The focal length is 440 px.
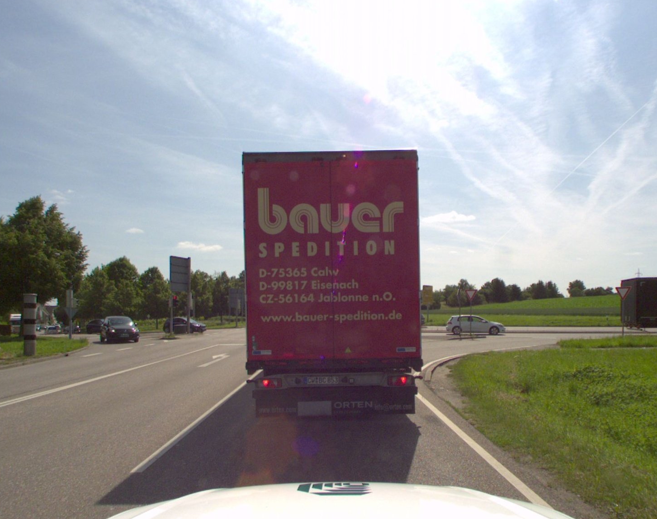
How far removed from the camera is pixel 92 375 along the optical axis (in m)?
11.6

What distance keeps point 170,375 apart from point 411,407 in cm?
758

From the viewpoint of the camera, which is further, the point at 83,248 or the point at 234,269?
the point at 83,248

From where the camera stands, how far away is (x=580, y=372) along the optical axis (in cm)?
1059

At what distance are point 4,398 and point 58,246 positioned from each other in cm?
2697

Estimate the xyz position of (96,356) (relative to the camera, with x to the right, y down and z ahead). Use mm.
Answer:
(-9683, 4019, 17910)

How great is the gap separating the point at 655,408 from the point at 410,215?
560 cm

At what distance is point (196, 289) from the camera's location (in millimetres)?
75745

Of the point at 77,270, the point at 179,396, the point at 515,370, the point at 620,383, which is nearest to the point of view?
the point at 179,396

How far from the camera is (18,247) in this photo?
28.3m

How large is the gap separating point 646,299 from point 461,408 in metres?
29.4

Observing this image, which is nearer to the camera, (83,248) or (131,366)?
(131,366)

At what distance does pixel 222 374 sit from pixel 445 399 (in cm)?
627

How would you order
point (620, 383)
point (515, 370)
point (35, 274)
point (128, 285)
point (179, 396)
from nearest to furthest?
point (179, 396), point (620, 383), point (515, 370), point (35, 274), point (128, 285)

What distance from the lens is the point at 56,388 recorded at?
9365 millimetres

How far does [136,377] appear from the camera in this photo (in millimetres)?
10961

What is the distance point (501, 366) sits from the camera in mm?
13789

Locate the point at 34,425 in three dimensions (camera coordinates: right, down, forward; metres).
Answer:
(-4.23, 2.36, 6.04)

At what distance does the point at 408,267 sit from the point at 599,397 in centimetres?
562

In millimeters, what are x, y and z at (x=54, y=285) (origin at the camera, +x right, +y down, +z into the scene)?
(-18356, 1762, 29244)

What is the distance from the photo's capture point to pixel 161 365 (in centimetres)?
1393

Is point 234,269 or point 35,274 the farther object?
point 35,274

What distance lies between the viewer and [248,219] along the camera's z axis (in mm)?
6529
